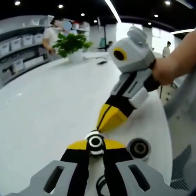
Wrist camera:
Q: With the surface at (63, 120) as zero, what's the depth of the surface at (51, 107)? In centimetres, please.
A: ~4.0 centimetres.
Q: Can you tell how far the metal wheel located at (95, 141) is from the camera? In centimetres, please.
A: ~12.2 centimetres.
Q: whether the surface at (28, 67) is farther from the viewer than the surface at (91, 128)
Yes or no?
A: Yes.
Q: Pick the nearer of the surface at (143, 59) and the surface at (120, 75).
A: The surface at (143, 59).
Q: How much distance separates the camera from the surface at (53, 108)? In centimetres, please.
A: ~21.4 centimetres.
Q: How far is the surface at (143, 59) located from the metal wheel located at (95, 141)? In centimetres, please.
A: ~15.0 centimetres.
